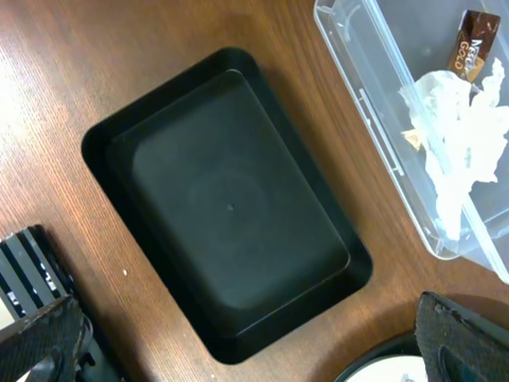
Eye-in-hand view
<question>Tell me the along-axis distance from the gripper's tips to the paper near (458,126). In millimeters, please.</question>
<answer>258</answer>
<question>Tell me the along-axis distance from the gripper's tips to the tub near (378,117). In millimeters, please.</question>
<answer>298</answer>
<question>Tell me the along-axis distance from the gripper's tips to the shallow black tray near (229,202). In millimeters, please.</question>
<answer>256</answer>
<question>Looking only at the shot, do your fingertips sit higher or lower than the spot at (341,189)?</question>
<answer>lower</answer>
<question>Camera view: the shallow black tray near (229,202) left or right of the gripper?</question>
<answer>left</answer>
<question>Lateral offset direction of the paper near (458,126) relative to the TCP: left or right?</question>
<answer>right</answer>
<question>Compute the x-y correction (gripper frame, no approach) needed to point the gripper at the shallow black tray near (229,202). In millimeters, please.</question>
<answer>left 25, down 100</answer>
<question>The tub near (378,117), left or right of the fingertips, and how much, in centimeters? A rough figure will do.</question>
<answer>right 13</answer>
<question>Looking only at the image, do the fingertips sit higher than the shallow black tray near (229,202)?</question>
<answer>no</answer>
